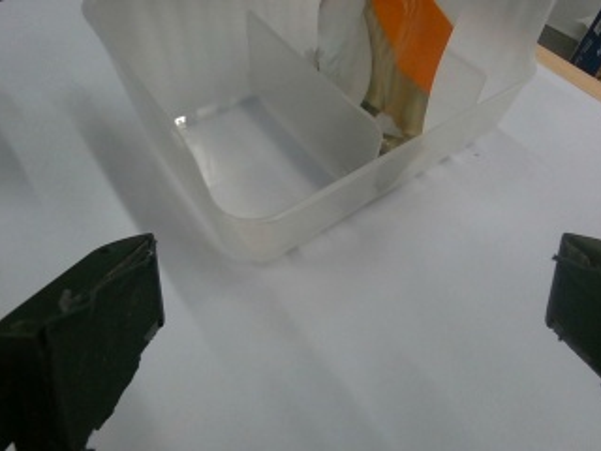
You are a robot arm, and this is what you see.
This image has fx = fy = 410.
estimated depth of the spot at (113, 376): 0.07 m
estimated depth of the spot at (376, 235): 0.23 m
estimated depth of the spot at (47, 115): 0.28 m
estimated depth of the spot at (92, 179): 0.25 m
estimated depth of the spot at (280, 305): 0.21 m
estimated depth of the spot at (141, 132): 0.27 m
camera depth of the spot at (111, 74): 0.31 m
